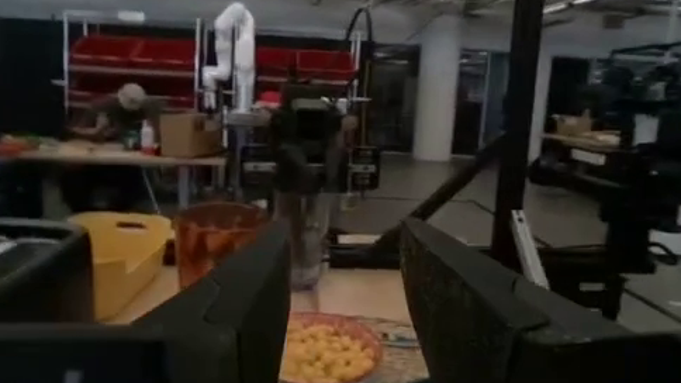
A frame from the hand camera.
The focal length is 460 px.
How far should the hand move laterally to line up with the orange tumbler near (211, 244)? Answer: left: 10.0 centimeters
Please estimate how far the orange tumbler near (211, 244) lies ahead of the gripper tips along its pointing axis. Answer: about 25.5 centimeters
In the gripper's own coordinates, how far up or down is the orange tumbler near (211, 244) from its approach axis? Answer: down: 14.8 centimeters
